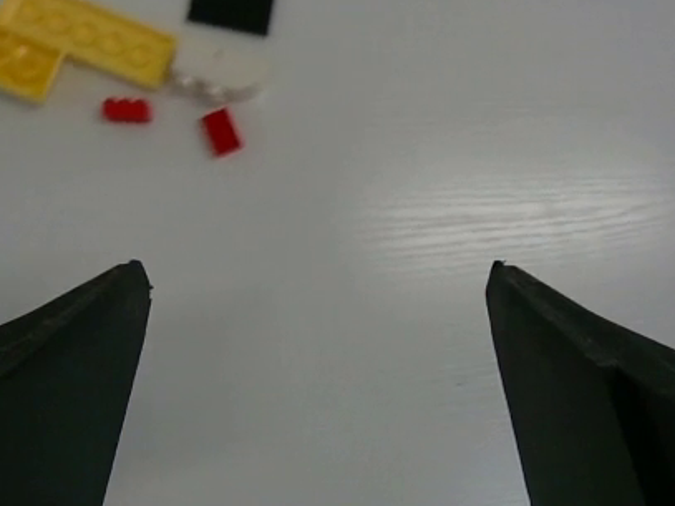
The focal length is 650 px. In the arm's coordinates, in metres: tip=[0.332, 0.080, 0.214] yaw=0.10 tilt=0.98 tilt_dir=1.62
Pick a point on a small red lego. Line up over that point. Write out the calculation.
Small red lego: at (218, 123)
Where the gripper would land: (297, 274)
Offset right in the picture ~ -0.045 m
Offset up in the picture ~ 0.084 m
Picture right, in the arm's axes = (cos(yaw), sin(yaw)) = (cos(0.10), sin(0.10)) = (0.995, 0.100)
Picture up, in the arm's axes = (-sin(yaw), cos(yaw)) = (-0.100, 0.995)
Move = offset right * picture right + offset up * picture up = -0.045 * (0.995, 0.100) + 0.084 * (-0.100, 0.995) = (-0.053, 0.079) m
New position = tip + move = (0.332, 0.080) + (-0.053, 0.079) = (0.279, 0.159) m
Length of the move = sqrt((-0.053)**2 + 0.079**2) = 0.095 m
Lined up to begin with (within 0.02 m)? 0.095 >= 0.02, so no
